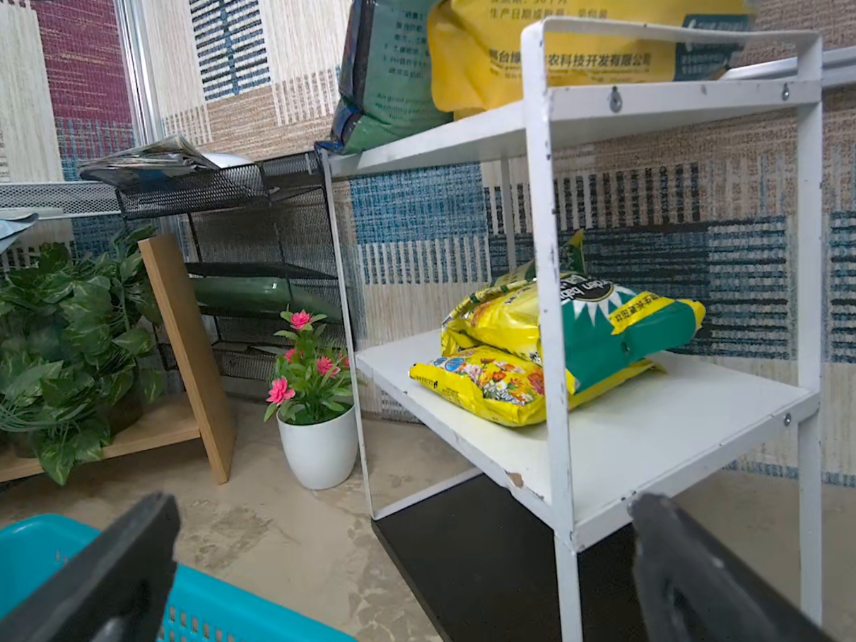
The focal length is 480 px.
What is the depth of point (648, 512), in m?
0.090
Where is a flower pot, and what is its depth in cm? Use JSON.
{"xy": [321, 447], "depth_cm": 56.0}
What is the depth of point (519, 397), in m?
0.281
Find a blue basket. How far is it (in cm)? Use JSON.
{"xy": [231, 636], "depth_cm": 26.8}
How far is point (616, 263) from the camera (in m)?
0.583
